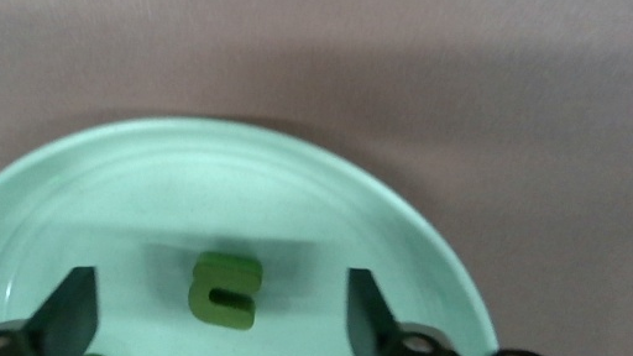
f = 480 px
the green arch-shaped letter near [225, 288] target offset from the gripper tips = 0.2 cm to the right / 0.4 cm up / 0.0 cm forward
